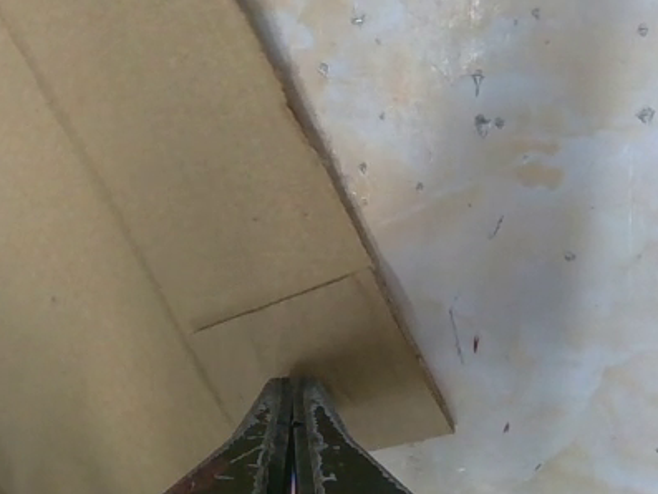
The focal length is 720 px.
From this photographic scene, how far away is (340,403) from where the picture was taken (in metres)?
0.148

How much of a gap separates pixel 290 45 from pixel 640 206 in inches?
2.55

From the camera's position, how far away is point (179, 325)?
0.514 ft

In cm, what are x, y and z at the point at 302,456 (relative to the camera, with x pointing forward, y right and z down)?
(10.1, -0.4, 3.0)

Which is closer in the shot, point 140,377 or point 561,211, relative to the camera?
point 561,211

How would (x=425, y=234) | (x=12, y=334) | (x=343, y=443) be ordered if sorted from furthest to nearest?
(x=12, y=334), (x=425, y=234), (x=343, y=443)

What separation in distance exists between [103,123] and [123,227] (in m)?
0.022

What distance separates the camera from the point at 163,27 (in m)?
0.134

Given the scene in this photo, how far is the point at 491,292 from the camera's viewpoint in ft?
0.428

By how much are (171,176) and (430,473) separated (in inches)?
3.20

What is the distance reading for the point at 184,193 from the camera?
0.144m

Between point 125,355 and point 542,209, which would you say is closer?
point 542,209

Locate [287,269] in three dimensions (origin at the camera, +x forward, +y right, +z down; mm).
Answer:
(142, -8, 5)

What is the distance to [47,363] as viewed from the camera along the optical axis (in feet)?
0.577

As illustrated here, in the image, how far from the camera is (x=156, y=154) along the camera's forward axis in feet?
0.471

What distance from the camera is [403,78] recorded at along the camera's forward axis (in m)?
0.123

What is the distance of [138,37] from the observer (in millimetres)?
136

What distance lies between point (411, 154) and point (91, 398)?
0.337 feet

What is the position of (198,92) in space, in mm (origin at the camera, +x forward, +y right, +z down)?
(136, -25, -29)

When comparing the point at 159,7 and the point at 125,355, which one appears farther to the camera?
the point at 125,355

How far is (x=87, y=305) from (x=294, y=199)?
6.1cm

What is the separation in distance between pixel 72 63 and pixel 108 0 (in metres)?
0.016

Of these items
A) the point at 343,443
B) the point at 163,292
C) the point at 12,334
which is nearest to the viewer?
the point at 343,443
